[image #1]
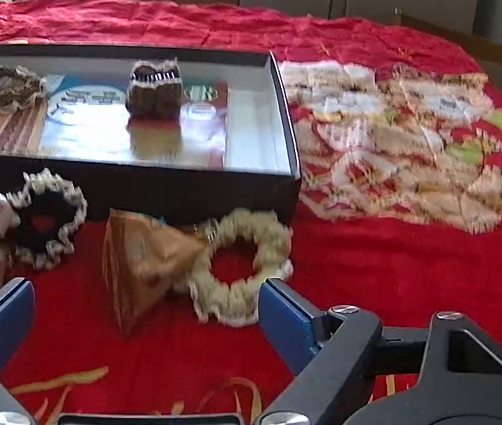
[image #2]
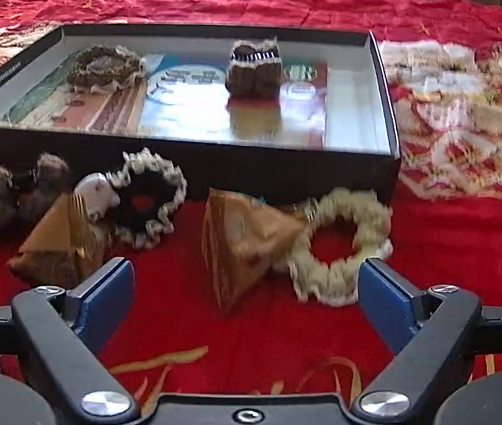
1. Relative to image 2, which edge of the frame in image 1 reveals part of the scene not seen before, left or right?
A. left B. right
B. right
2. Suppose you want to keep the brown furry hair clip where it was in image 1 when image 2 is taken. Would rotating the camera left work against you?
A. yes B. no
A. yes
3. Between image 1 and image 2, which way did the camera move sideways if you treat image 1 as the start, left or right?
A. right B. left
B. left
